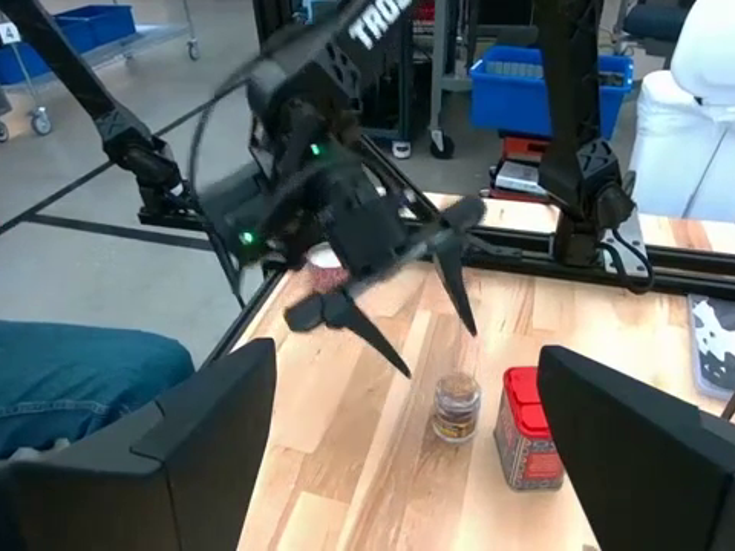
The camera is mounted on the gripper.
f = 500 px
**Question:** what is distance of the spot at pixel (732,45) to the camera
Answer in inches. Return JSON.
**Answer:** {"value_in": 51.9}

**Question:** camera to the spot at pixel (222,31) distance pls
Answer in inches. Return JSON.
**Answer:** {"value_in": 198.2}

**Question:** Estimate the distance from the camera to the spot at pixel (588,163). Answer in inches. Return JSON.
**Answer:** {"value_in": 20.2}

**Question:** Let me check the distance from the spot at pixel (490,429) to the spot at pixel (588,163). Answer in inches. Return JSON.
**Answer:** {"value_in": 11.3}

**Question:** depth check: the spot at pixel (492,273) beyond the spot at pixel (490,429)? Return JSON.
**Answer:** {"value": true}

